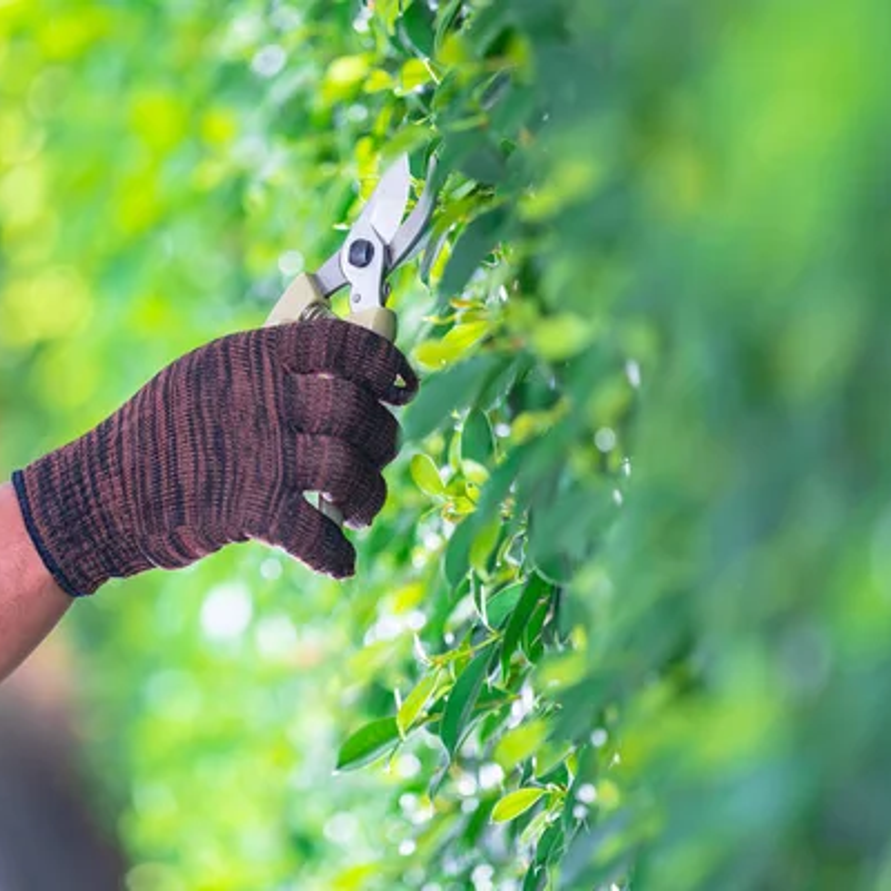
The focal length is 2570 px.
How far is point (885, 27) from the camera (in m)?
0.679
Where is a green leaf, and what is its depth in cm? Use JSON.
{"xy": [464, 700], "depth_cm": 110.8}
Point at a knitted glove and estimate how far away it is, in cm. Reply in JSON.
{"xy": [226, 457], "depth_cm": 116.4}
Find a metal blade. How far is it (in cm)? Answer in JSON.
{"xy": [388, 199], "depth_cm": 118.0}
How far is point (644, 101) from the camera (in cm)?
78.2
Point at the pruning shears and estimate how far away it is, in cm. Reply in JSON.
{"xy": [366, 261], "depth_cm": 119.1}
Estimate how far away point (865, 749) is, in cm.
74.1
